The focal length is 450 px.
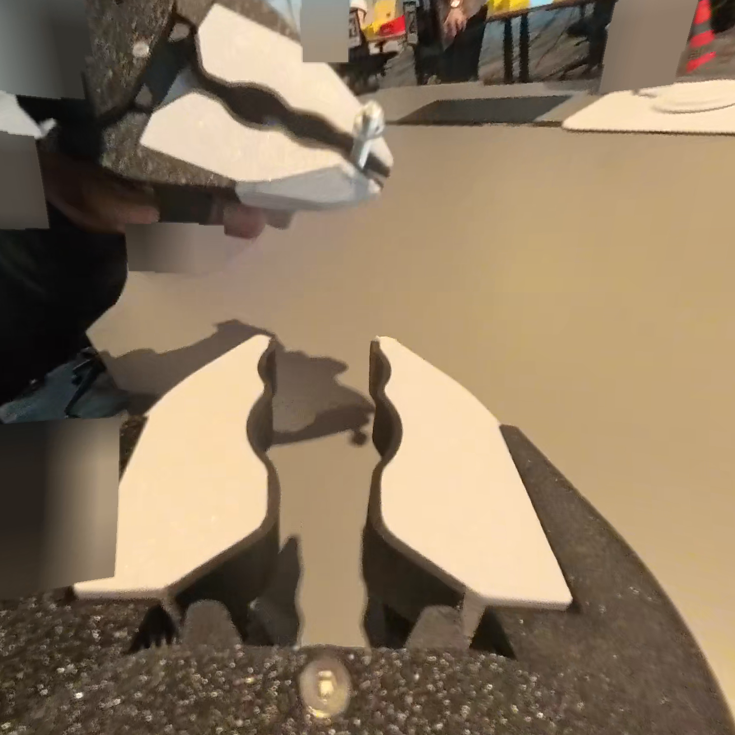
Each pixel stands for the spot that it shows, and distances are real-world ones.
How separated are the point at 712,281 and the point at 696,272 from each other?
12 mm

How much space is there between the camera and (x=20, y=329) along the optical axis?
0.273 meters

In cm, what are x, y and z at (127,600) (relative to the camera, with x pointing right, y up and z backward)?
(-3.3, -3.1, -5.7)

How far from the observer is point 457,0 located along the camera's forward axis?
113.33 inches

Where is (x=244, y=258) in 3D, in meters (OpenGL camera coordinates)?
(-0.145, 0.125, -0.503)

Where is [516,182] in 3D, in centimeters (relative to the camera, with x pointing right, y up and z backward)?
(14.8, 19.2, -48.8)

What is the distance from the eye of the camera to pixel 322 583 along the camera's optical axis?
208 millimetres

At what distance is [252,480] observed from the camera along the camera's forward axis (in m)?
0.076

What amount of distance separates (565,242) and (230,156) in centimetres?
30.0

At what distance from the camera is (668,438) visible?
233 mm

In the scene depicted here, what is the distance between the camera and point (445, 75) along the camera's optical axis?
3.203m

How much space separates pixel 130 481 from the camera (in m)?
0.073

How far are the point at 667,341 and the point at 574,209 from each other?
18.6 centimetres

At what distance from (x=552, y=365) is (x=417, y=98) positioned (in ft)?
2.542

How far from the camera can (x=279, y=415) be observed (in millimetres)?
298

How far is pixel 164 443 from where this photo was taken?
0.081m

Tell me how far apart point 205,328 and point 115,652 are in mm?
380
